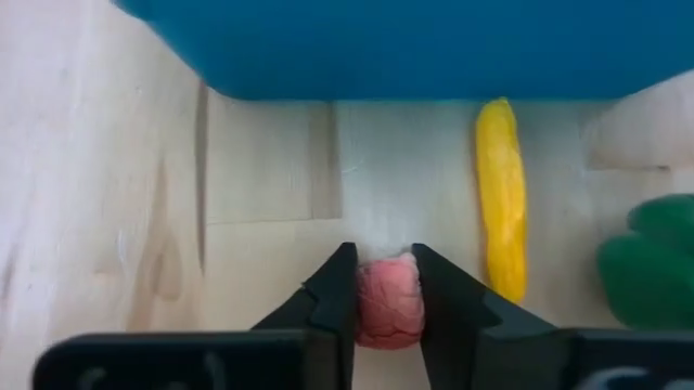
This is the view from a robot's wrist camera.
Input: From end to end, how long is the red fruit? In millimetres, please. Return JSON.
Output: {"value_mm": 22}
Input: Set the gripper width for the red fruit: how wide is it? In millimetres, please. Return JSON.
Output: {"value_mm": 15}
